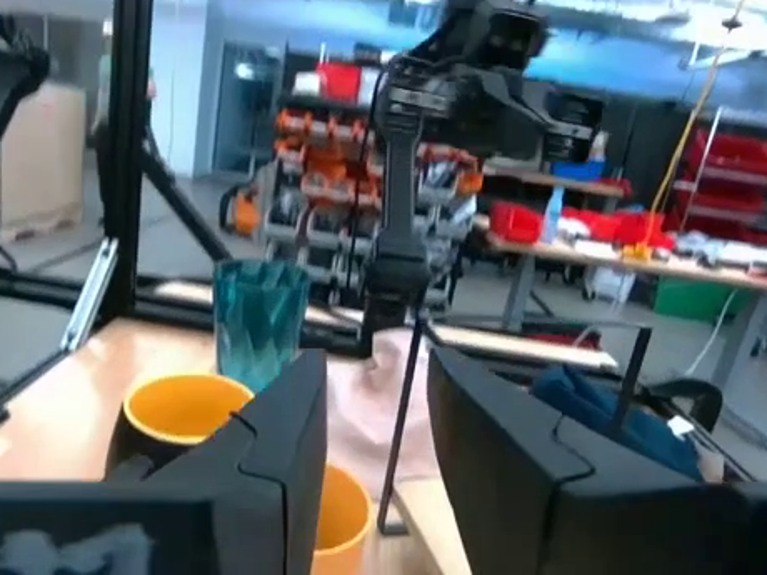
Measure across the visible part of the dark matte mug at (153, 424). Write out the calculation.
True size ≈ 9.0 cm
Endpoints: (107, 454), (225, 378)
Size in pixels = √((225 − 107)² + (454 − 378)²) = 140 px
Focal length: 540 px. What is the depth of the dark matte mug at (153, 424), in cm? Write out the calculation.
Distance = focal length × true size / size in pixels = 540 × 9.0 / 140 = 34.7 cm
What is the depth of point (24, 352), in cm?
231.2
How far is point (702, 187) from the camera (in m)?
3.720
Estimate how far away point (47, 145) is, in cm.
364.9
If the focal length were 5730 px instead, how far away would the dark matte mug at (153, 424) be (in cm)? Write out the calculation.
Distance = focal length × true size / size in pixels = 5730 × 9.0 / 140 = 368.4 cm
